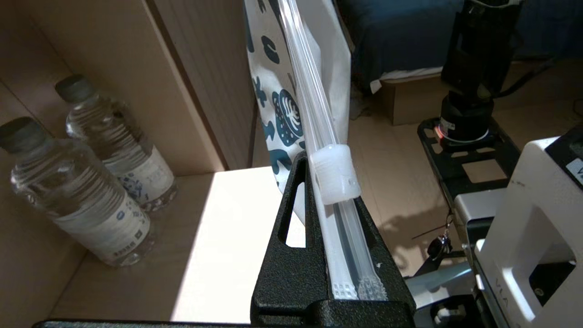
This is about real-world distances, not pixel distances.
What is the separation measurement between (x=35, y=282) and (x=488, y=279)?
21.73 inches

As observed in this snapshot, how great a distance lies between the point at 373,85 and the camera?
135.2cm

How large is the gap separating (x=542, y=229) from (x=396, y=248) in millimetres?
837

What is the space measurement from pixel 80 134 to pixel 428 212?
118.2cm

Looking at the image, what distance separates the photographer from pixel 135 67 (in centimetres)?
32.9

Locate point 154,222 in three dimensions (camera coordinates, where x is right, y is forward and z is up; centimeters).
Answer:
(-18.5, 39.8, -7.2)

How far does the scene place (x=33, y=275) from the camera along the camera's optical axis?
1.025 feet

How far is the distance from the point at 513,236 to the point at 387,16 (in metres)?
1.127

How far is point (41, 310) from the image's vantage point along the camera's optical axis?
319 mm

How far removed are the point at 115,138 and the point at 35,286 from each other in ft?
0.581

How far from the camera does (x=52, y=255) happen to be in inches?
13.14

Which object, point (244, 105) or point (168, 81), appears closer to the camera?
point (168, 81)

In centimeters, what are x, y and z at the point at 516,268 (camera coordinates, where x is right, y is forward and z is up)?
(27.4, 35.8, -12.2)

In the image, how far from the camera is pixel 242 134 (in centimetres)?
151.6

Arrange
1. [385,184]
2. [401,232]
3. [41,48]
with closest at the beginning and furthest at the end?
[41,48] → [401,232] → [385,184]

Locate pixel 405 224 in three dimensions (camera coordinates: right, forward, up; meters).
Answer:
(0.445, 1.161, -0.222)

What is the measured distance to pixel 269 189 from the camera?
1.320 ft

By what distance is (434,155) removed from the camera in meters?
0.576

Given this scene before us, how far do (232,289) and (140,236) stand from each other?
129mm

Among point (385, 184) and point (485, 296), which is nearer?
point (485, 296)

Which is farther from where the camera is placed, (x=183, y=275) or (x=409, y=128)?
(x=409, y=128)

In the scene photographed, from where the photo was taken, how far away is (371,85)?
4.436 feet

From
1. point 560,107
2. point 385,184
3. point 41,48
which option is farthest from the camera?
point 560,107
